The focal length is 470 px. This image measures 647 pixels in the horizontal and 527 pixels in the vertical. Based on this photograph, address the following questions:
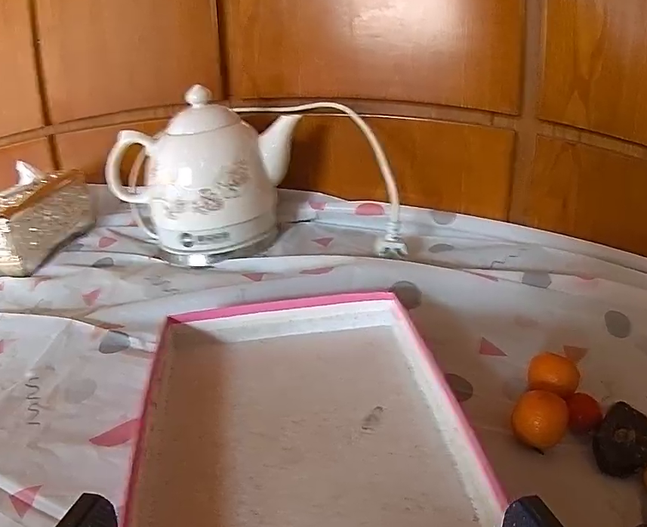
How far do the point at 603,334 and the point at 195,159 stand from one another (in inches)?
17.50

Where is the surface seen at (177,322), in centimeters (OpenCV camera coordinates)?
(-11.6, 4.5, 35.7)

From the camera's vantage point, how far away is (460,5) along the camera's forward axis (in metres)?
0.461

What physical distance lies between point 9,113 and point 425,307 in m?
0.851

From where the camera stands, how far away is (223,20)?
560mm

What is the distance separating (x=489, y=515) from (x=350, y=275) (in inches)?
10.05

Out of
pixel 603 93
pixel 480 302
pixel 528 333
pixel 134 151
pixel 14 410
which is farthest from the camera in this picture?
pixel 134 151

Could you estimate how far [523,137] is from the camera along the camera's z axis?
50.8 centimetres

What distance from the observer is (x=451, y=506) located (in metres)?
0.222

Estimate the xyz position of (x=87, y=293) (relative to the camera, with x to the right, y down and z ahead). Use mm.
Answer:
(-259, 24, 467)

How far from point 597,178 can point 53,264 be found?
69.8 centimetres

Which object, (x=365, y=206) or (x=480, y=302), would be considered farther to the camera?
(x=365, y=206)

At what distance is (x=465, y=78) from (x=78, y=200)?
0.549m

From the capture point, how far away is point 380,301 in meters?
0.375

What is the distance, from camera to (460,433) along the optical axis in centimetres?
24.4

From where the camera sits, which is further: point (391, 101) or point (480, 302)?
point (391, 101)

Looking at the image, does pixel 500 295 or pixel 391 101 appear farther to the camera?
pixel 391 101

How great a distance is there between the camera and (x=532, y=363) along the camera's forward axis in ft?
1.014

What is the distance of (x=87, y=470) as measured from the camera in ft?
0.812

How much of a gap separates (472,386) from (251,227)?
1.001ft

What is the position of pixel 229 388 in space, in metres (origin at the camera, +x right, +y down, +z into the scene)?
(-0.067, 0.088, 0.318)

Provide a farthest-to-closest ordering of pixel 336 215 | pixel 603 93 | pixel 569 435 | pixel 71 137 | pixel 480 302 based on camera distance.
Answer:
1. pixel 71 137
2. pixel 336 215
3. pixel 603 93
4. pixel 480 302
5. pixel 569 435

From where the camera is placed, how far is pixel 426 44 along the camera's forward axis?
0.496 m
